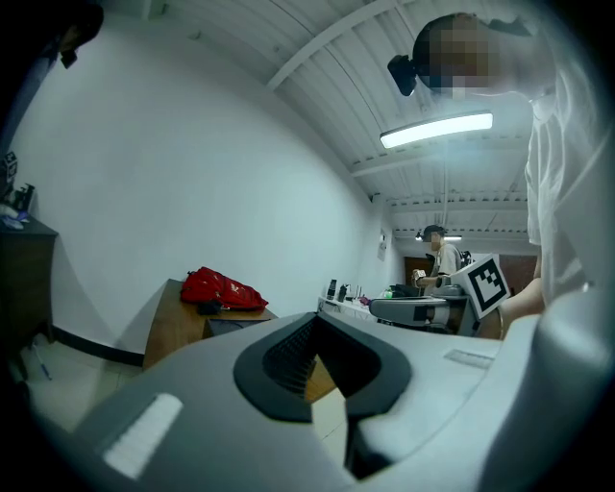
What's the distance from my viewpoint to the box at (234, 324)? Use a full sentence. The camera is separated from the box at (234, 324) by 40.9 cm.
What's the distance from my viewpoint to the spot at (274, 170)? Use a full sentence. The camera is separated from the spot at (274, 170) by 124.2 cm.
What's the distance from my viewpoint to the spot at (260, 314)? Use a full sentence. The camera is separated from the spot at (260, 314) by 74.8 cm.
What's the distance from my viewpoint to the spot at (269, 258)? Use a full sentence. The camera is separated from the spot at (269, 258) by 125.3 cm.
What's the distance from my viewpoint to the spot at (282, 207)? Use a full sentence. The camera is separated from the spot at (282, 207) by 133.1 cm.
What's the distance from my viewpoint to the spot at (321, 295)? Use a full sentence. The camera is separated from the spot at (321, 295) by 177.1 cm.
